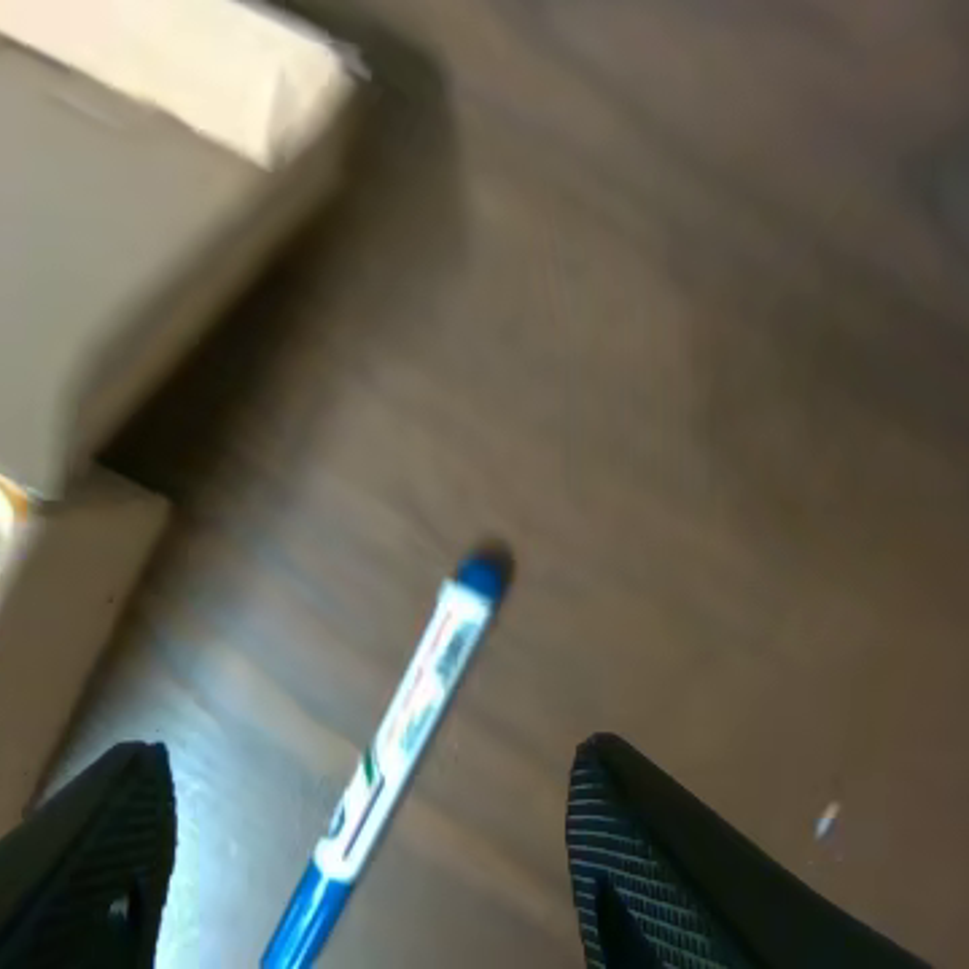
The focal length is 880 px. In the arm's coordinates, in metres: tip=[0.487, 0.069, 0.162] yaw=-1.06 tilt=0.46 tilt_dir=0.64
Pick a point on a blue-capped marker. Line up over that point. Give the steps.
Blue-capped marker: at (469, 596)
Spot straight below the gripper: (403, 612)
Gap right in the image: about 0.020 m
Gap up in the image: about 0.007 m
Image right, in the arm's axes = (cos(yaw), sin(yaw)) = (cos(-1.06), sin(-1.06)) = (0.489, -0.872)
Image up, in the arm's axes = (-sin(yaw), cos(yaw)) = (0.872, 0.489)
Move = gap right * image right + gap up * image up = 0.020 * (0.489, -0.872) + 0.007 * (0.872, 0.489) = (0.016, -0.014) m
Goal = tip + move = (0.487, 0.069) + (0.016, -0.014) = (0.503, 0.055) m
Distance to move = sqrt(0.016^2 + (-0.014)^2) = 0.021 m
Lined up before the move (within 0.02 m)? 0.021 >= 0.02, so no
